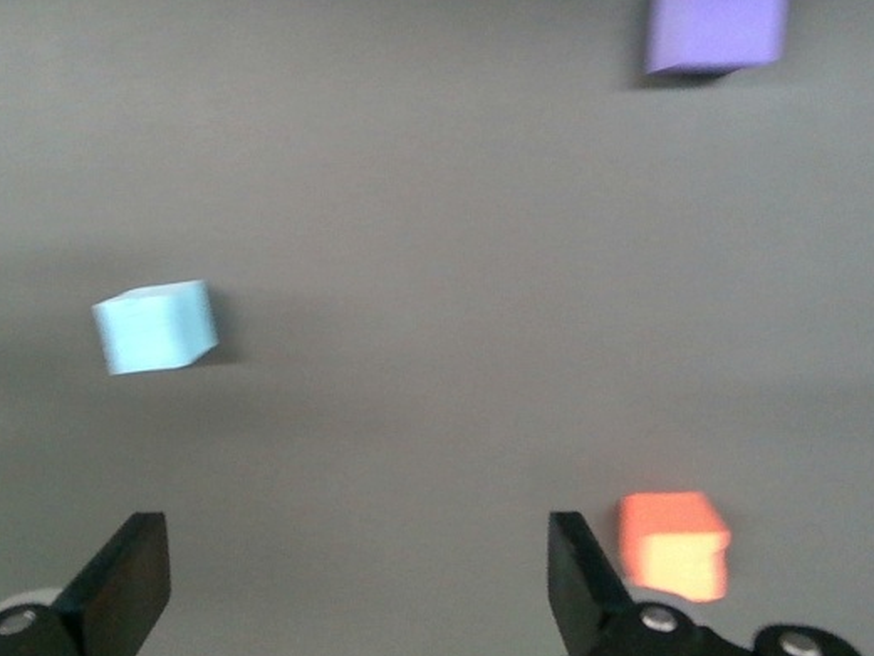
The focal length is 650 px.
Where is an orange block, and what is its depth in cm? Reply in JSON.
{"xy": [673, 534], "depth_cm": 51.4}
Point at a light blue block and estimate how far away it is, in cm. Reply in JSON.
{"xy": [158, 328], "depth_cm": 49.7}
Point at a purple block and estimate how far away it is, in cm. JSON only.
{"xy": [717, 22], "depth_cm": 41.9}
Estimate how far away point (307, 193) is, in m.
0.525
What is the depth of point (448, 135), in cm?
50.5
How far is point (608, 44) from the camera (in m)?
0.479
